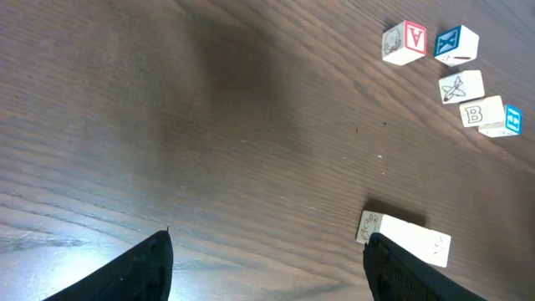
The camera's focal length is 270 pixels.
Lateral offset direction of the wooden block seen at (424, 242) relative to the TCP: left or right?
Right, no doubt.
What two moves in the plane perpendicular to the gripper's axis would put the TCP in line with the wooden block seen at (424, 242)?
Go 145 mm right and 115 mm down.
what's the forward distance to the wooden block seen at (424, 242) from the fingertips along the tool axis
Close to 118 mm.
